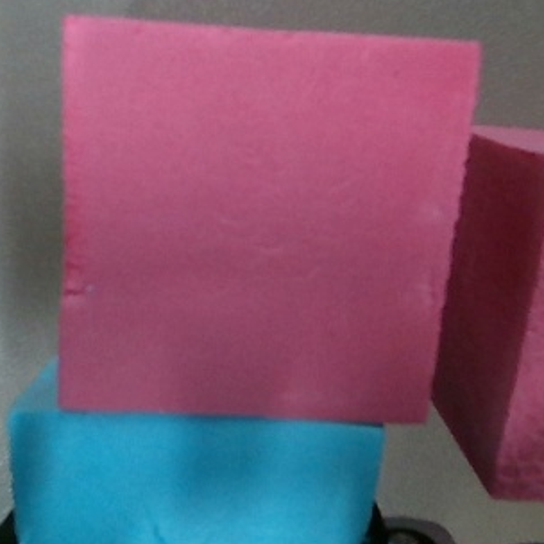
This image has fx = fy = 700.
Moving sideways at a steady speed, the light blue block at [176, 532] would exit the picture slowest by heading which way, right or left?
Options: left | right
right
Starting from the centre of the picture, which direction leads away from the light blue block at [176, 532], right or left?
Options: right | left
right
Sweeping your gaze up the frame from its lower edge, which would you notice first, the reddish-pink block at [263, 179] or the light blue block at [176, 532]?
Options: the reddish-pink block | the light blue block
the light blue block
